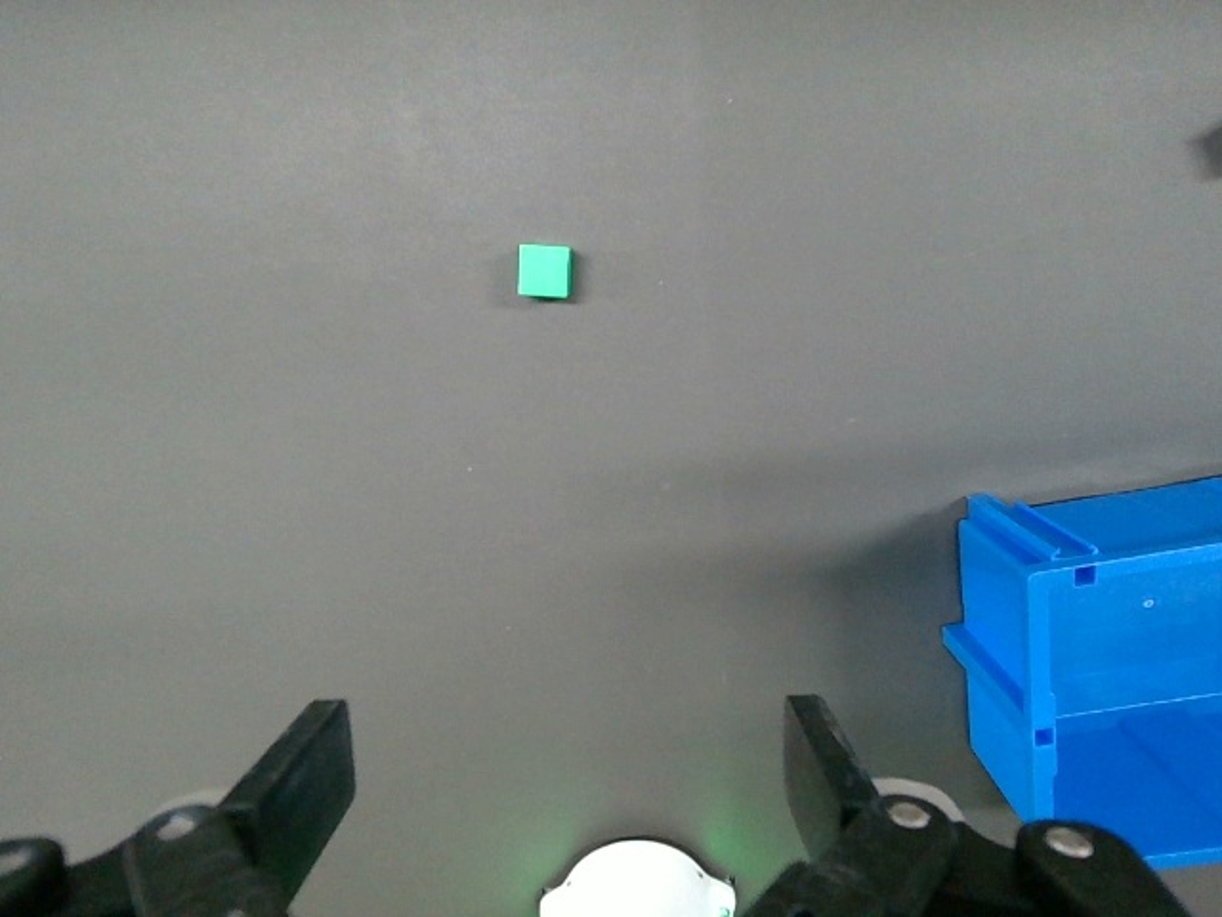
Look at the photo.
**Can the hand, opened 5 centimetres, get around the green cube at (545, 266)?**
Yes.

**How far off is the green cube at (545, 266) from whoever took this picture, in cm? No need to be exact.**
Approximately 54 centimetres.

